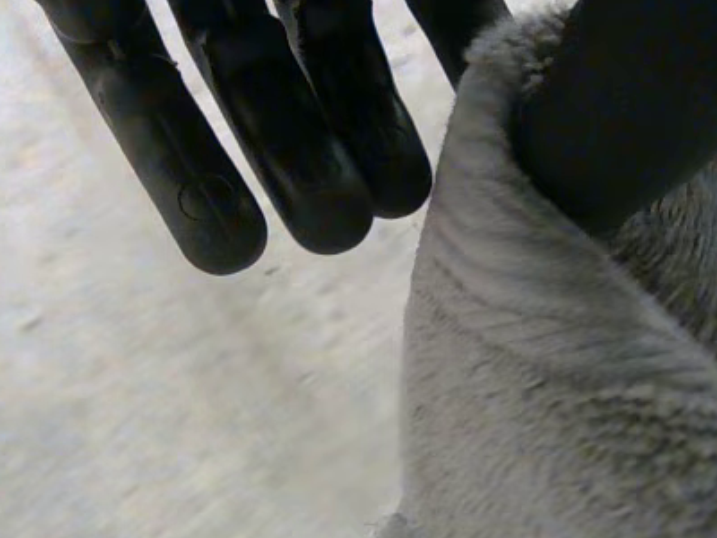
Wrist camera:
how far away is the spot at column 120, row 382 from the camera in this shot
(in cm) That's 65.3 centimeters.
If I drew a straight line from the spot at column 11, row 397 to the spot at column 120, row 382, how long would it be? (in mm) It's about 88 millimeters.
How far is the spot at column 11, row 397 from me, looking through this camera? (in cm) Approximately 62.7 centimeters.
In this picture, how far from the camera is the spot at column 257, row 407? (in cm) It's roughly 67.9 centimeters from the lens.
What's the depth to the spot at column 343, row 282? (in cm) 73.1 centimeters from the camera.
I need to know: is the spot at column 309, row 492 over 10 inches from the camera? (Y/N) Y.
